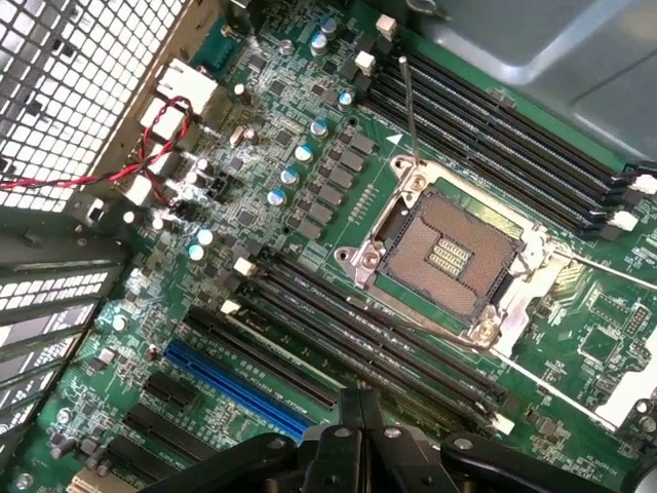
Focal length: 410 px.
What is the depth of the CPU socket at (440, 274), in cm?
21.5
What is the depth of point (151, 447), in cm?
21.6
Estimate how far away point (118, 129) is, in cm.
17.8
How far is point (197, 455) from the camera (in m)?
0.21
